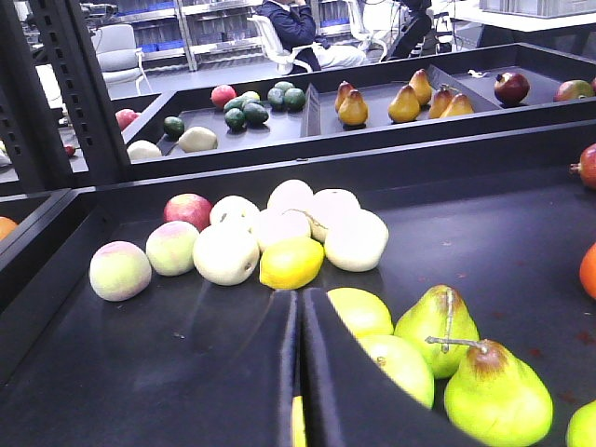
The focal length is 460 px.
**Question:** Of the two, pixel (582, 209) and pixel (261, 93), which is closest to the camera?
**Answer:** pixel (582, 209)

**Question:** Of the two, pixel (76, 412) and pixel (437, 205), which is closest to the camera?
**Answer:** pixel (76, 412)

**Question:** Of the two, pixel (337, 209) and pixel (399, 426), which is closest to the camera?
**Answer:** pixel (399, 426)

